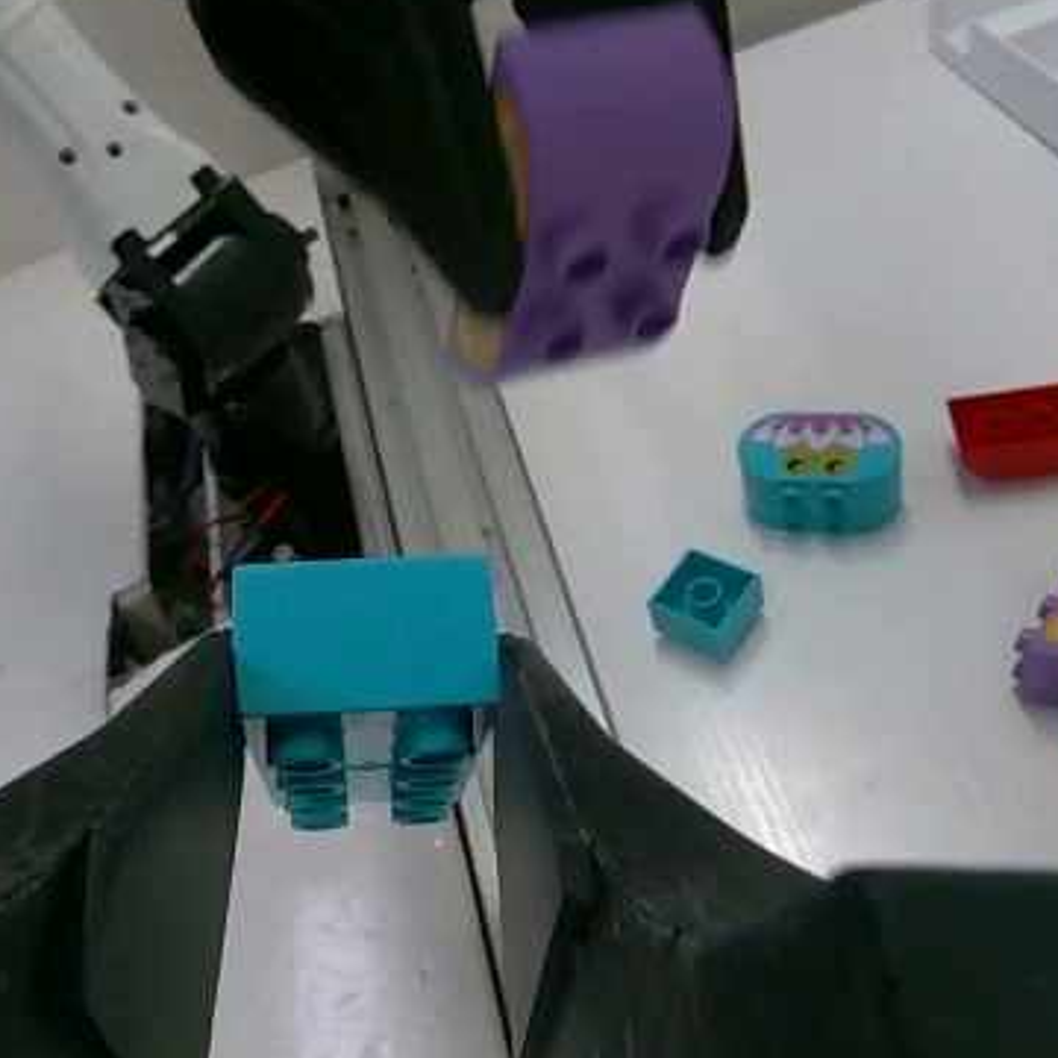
- I'm curious how wide the lego at (821, 471) is. Measure in centimeters. Tell me briefly.
- The width across the lego at (821, 471) works out to 5.9cm.
- I'm curious how wide the small teal brick at (712, 598) is. Measure in centimeters. Use a full sentence.
- The width across the small teal brick at (712, 598) works out to 3.6cm.
- Distance, the purple brick at (618, 98) to the small teal brick at (712, 598)? Measure in centimeters. Use a full sentence.
- The vector from the purple brick at (618, 98) to the small teal brick at (712, 598) has a length of 31.7cm.
- Out of the purple brick at (618, 98) and the small teal brick at (712, 598), which one is the farther away? Use a full sentence.
- In terms of distance to the camera, between the purple brick at (618, 98) and the small teal brick at (712, 598) the larger belongs to the small teal brick.
